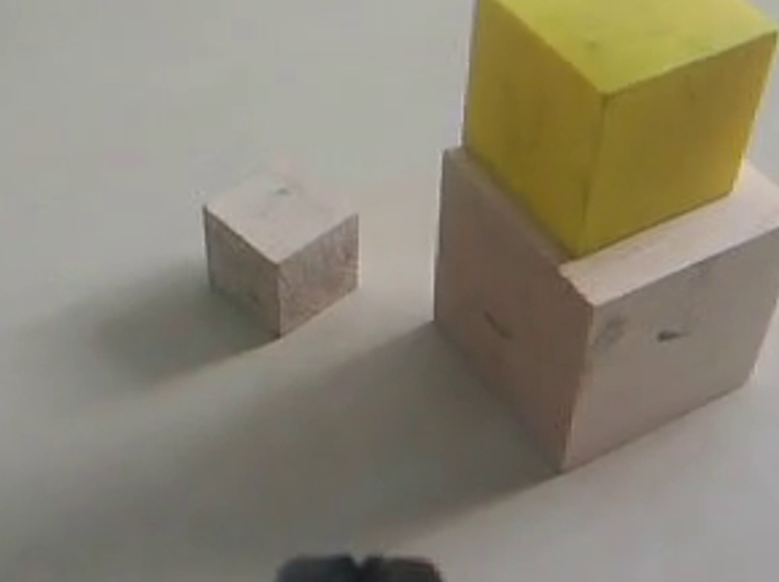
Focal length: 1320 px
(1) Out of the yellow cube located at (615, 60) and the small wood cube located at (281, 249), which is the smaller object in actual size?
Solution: small wood cube
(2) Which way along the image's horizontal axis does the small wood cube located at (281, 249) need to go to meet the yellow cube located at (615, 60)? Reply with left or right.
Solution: right
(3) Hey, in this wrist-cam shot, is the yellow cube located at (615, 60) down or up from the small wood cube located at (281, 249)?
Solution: up
